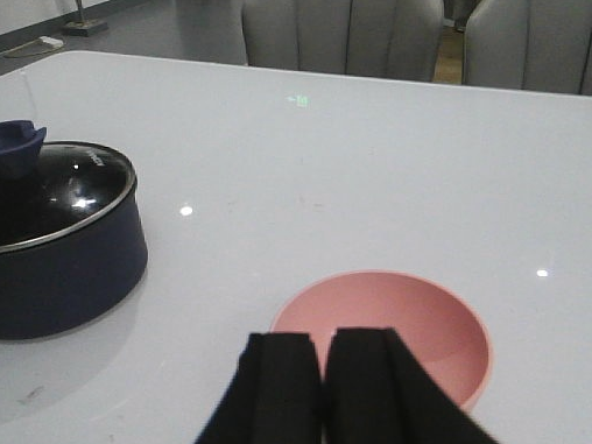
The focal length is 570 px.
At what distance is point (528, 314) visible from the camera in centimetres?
44.2

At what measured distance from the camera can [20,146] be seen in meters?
0.427

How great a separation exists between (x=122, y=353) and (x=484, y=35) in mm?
985

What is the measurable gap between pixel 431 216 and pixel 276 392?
1.625 feet

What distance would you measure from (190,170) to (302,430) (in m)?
0.613

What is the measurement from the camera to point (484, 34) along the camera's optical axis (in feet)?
3.731

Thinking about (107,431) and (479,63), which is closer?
(107,431)

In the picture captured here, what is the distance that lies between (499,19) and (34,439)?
43.27 inches

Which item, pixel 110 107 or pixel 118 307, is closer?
pixel 118 307

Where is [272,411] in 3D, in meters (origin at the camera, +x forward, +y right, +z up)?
(0.086, -0.004, -0.028)

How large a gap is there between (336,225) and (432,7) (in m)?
0.814

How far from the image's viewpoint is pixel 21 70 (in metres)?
1.026

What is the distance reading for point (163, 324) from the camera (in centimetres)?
45.6

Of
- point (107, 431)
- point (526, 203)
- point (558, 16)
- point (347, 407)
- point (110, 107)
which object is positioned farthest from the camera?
point (558, 16)

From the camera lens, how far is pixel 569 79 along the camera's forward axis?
1.192 meters

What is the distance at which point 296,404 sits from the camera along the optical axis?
8.7cm

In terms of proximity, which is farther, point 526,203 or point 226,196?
point 226,196

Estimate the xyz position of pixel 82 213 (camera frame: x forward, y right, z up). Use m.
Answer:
(0.431, -0.158, 0.006)

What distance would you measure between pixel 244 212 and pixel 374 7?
90.9cm

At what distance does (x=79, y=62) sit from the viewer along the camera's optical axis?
1056 mm

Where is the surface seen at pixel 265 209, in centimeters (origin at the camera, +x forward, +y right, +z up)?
(59.5, -3.2, 1.3)

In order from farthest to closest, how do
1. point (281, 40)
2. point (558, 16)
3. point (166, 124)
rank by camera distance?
1. point (281, 40)
2. point (558, 16)
3. point (166, 124)

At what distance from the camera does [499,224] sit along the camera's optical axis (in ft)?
1.794
